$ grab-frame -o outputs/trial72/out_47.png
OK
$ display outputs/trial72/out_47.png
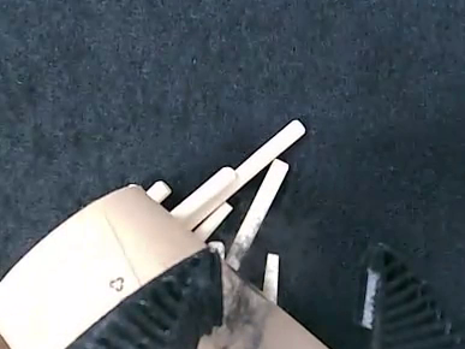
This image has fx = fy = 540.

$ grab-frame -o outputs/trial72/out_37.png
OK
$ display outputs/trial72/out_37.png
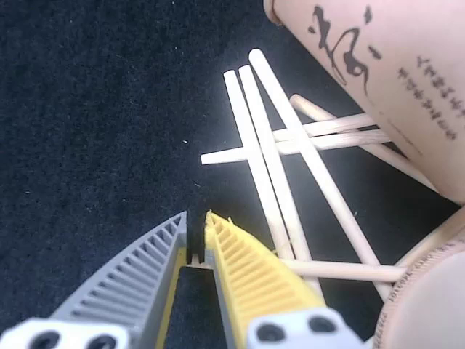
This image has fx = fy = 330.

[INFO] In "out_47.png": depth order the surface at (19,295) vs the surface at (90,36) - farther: The surface at (90,36)
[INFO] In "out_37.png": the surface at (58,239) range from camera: 14.1 centimeters
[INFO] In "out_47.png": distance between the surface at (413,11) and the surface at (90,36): 10.5 centimeters
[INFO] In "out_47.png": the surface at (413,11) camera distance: 17.4 centimeters
